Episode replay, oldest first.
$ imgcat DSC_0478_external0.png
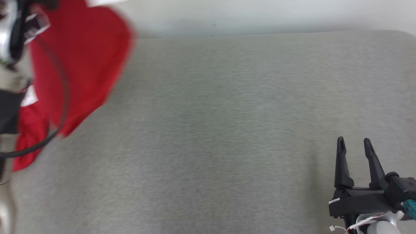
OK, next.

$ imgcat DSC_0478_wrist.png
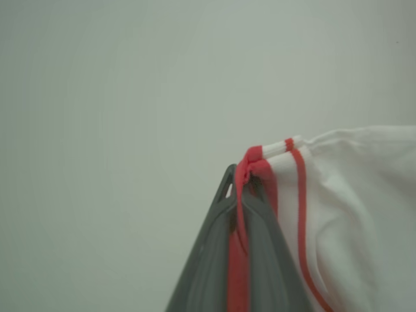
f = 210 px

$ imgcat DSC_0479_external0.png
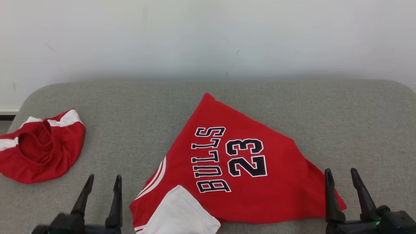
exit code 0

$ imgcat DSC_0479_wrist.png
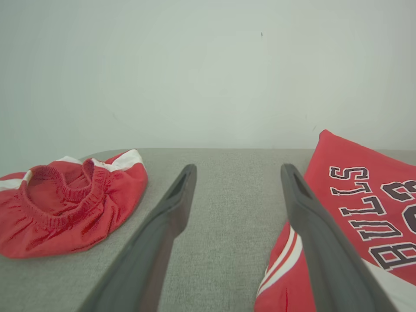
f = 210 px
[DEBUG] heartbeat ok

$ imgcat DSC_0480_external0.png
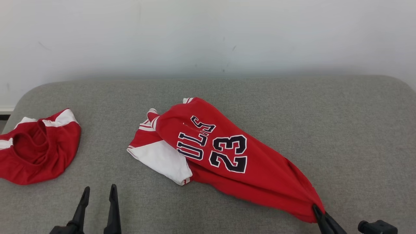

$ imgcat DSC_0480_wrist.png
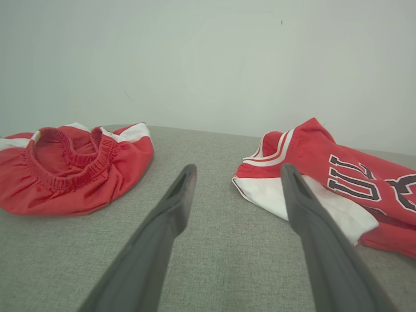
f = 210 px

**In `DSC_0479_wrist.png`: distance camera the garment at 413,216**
21.4 cm

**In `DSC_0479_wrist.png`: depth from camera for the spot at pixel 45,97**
62.6 cm

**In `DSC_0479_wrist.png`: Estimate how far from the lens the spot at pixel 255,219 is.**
25.7 cm

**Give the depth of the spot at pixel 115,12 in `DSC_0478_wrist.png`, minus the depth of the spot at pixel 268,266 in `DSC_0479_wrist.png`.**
21.3 cm

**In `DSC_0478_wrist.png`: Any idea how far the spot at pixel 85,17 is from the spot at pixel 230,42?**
27.3 cm

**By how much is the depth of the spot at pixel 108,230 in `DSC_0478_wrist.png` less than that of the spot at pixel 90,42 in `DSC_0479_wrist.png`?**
19.6 cm

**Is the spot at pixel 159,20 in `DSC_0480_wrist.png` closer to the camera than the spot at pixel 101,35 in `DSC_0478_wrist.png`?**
no

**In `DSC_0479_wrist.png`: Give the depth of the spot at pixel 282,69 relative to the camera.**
54.6 cm

